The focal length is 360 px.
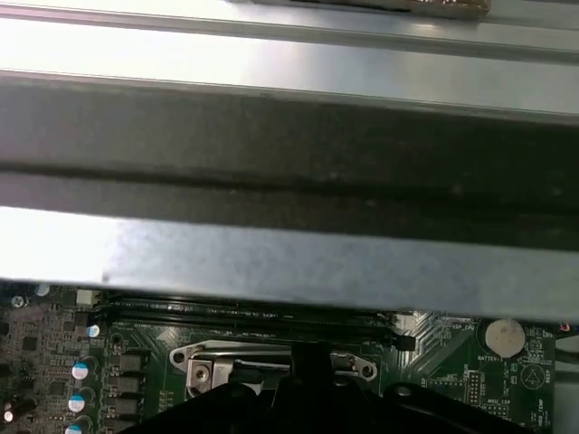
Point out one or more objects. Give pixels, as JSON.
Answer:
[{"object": "case wall", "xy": [289, 146]}]

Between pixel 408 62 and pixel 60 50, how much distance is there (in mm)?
211

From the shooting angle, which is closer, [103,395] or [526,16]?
[103,395]

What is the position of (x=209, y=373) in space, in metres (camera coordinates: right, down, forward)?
(-0.037, 0.073, 0.172)

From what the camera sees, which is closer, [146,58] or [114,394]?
[114,394]

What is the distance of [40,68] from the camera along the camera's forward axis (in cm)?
21.1

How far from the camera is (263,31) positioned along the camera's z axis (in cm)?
21.8

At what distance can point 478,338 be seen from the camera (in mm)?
181

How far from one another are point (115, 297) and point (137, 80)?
12.8cm

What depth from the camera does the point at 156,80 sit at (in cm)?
21.4

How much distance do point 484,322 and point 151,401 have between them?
171 mm

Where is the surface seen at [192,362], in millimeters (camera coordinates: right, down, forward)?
(-46, 68, 173)

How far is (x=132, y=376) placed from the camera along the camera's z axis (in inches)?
6.72

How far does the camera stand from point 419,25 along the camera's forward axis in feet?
0.718

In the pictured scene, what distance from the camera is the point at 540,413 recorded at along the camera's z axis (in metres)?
0.180

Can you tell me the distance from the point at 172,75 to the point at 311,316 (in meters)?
0.162

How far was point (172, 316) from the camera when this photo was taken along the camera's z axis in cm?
17.8

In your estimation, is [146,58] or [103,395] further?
[146,58]
